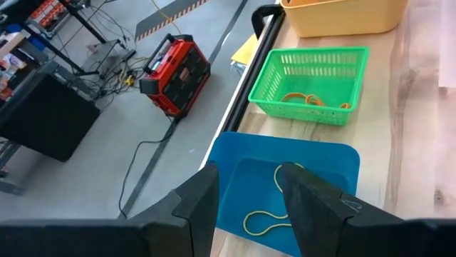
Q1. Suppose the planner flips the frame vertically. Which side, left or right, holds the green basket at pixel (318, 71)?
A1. right

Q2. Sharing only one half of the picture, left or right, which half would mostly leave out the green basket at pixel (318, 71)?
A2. left

